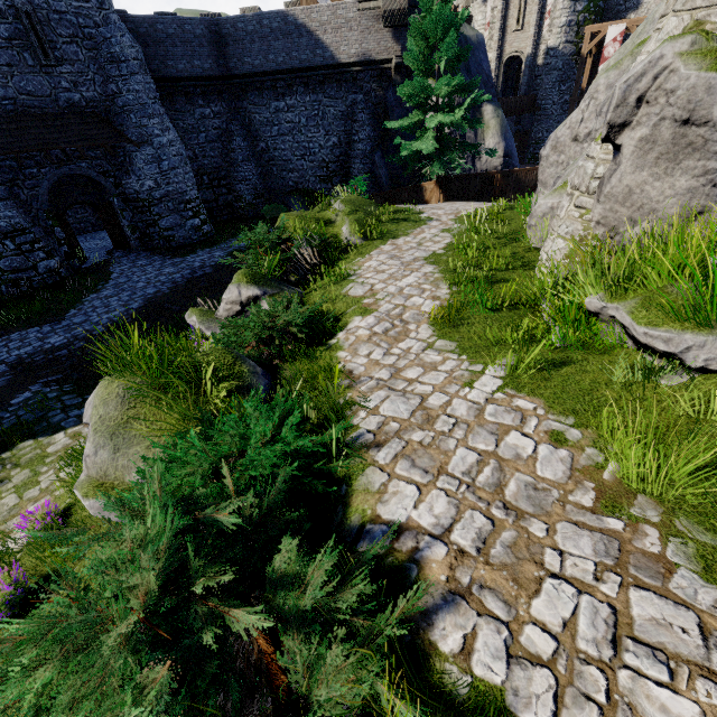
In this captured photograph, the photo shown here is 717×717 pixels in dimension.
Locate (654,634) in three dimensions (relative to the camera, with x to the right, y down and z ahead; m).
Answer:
(1.73, 1.61, 2.09)

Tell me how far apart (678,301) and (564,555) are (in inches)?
124

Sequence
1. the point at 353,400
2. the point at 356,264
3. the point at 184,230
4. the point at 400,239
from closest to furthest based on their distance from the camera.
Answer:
the point at 353,400 < the point at 356,264 < the point at 400,239 < the point at 184,230

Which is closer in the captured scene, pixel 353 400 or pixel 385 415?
pixel 385 415

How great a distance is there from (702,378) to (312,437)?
13.2 feet

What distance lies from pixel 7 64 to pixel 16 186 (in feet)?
15.1

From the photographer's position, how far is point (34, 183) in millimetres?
16141

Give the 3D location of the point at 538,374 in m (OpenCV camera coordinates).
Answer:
(2.27, 0.21, 4.53)

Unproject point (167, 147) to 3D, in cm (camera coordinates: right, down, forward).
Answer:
(-1019, -1127, 1912)

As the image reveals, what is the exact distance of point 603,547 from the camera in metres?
2.65

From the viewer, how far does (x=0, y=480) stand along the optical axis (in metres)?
6.82

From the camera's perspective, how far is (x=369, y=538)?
9.75 feet

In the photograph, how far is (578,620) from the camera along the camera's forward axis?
2.20 metres

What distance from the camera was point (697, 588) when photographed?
232 cm

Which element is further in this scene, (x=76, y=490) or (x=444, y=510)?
(x=76, y=490)

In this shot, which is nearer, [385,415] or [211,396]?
[385,415]

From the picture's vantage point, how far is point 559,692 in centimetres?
191

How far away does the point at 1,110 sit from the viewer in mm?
14742

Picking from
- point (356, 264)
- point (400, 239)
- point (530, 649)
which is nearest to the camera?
point (530, 649)

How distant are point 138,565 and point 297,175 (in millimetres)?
26978

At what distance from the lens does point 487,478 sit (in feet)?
10.8

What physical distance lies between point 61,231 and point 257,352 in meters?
17.9

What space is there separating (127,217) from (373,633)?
23.1 metres
